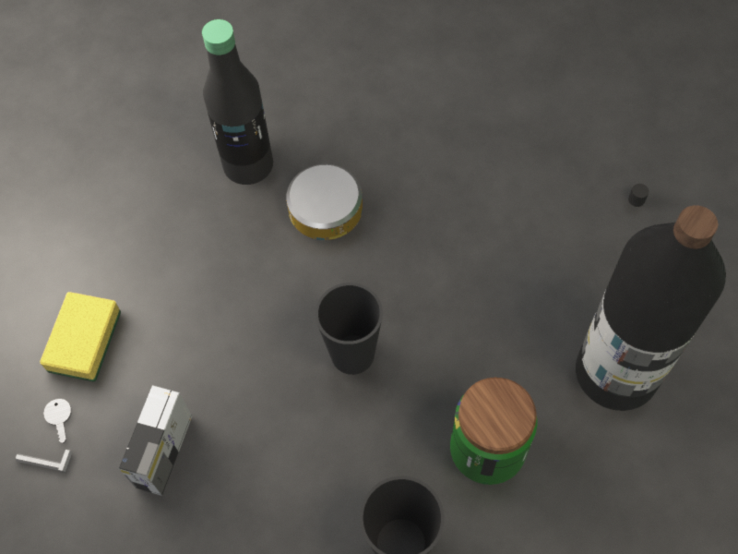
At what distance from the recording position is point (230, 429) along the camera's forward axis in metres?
1.028

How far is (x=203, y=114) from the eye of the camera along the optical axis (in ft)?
3.973

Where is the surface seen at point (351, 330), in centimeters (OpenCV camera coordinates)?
(-1.8, 5.6, 105.9)

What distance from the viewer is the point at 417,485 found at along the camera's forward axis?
2.934ft

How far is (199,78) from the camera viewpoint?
123.5 cm

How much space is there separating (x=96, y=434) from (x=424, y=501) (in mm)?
355

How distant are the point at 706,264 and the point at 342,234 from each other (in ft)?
1.455

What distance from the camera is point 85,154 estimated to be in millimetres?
1187

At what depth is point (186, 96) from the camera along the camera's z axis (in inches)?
48.17

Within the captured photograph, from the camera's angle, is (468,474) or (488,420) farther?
(468,474)

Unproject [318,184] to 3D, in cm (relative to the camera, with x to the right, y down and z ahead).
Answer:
(-5.7, -10.4, 112.0)

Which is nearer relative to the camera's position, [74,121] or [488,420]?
[488,420]

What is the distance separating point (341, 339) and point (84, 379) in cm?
27.5

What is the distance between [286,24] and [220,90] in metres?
0.286

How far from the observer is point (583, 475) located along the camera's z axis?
0.998 m

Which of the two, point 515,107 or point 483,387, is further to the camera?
point 515,107

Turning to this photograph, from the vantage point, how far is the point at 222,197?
3.794ft
